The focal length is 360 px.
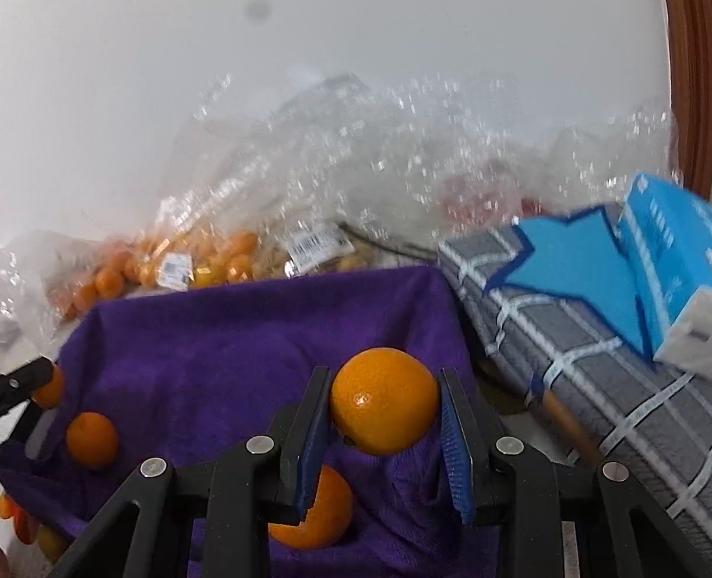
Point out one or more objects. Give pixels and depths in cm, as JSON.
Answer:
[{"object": "bigger orange", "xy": [384, 400], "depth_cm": 9.5}, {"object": "grey checked cushion", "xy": [669, 403], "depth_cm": 11.2}, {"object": "blue tissue pack", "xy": [693, 286], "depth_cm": 11.5}]

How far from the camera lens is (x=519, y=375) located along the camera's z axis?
0.172 metres

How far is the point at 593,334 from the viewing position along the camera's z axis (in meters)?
0.155

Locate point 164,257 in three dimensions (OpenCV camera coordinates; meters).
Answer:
(-0.215, -0.034, 0.360)

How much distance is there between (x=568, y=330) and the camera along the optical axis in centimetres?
15.6

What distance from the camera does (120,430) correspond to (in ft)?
0.657

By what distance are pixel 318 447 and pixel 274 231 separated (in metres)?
0.278

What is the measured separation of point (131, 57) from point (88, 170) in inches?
6.76

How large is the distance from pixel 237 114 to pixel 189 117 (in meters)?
0.065

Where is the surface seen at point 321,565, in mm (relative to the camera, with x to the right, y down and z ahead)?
(-18, 119, 121)

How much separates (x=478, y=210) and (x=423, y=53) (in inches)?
7.21

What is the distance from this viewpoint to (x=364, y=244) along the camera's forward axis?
29.9 centimetres

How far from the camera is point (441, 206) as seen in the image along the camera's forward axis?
0.312 metres

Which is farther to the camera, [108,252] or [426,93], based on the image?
[108,252]

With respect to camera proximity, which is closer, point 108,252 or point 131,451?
point 131,451

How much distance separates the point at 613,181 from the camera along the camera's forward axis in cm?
29.6

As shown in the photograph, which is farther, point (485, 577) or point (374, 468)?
point (374, 468)

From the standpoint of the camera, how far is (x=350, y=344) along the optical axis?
0.229 metres
